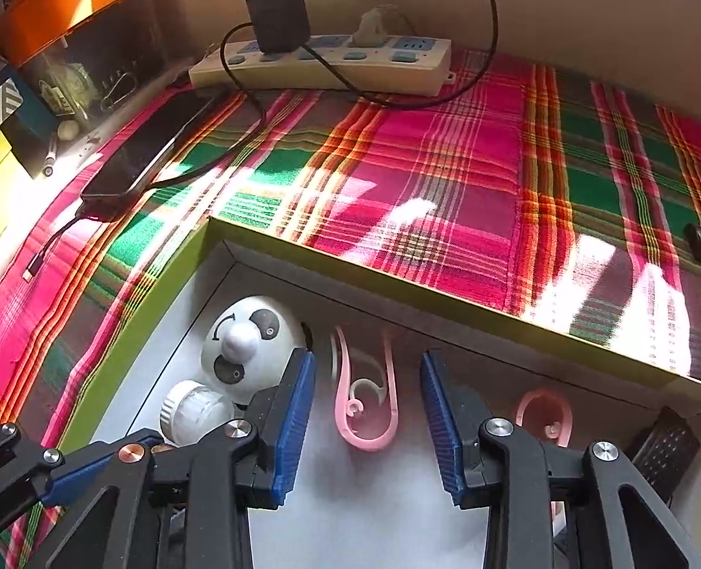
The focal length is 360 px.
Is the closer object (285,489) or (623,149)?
(285,489)

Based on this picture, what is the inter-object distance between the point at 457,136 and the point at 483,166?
0.036 metres

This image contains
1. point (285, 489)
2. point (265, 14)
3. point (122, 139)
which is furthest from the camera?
point (122, 139)

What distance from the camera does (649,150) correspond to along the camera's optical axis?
0.196 m

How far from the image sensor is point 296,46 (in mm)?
278

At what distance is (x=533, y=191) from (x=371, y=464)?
0.167m

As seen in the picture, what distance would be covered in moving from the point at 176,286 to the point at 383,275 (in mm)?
91

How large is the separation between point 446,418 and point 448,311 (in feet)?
0.154

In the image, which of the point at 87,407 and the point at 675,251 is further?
the point at 675,251

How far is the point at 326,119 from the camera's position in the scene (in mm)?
243

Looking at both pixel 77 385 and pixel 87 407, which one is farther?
pixel 77 385

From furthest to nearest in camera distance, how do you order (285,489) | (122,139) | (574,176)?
(122,139)
(574,176)
(285,489)

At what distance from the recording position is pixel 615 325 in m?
0.135

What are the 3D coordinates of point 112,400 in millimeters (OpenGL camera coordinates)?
(-103, -51, -126)

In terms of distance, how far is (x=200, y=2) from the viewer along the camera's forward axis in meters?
0.337

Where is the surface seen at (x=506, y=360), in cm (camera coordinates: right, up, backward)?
(6.1, -3.0, -13.1)

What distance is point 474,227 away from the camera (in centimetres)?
17.5

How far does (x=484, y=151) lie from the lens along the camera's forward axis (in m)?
0.206

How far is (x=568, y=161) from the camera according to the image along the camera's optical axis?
196mm

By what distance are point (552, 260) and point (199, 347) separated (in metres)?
0.174

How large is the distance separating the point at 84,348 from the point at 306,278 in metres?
0.146

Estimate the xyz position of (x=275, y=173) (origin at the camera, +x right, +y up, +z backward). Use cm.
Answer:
(-4.7, 6.9, -21.6)

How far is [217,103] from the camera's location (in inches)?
11.16
